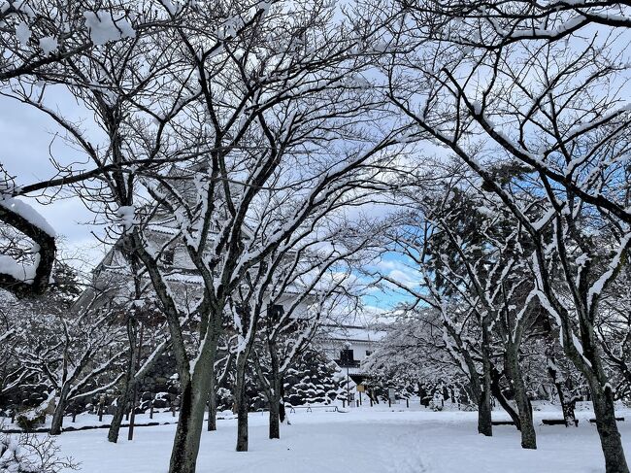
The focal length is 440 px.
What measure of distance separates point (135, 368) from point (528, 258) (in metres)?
11.6

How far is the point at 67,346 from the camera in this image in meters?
14.5

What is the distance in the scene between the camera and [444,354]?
21406 mm

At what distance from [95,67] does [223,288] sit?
3.79m

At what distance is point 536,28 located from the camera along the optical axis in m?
4.56

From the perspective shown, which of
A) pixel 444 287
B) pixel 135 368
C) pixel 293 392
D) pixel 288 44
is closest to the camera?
pixel 288 44

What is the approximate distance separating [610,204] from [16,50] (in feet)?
20.3

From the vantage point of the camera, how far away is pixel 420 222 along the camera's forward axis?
15.0m

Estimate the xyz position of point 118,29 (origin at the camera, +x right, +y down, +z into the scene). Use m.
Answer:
(-1.38, -1.45, 3.08)

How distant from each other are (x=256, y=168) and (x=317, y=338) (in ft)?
42.6

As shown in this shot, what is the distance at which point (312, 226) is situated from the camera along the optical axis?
28.8ft

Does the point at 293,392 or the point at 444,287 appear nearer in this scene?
the point at 444,287

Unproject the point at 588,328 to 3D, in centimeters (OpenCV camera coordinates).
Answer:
(448, 151, 720)

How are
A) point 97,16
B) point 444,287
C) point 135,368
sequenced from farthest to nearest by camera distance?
point 444,287 → point 135,368 → point 97,16

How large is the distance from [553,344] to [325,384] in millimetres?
16767

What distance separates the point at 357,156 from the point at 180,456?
18.8 feet

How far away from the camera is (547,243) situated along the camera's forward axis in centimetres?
1371

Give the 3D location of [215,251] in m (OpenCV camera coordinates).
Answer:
(-1.87, 0.27, 8.16)

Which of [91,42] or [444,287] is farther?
[444,287]

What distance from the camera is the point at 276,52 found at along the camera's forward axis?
5.71 meters

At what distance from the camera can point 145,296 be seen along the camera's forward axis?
15.5m

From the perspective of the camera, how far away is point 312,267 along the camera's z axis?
44.3ft
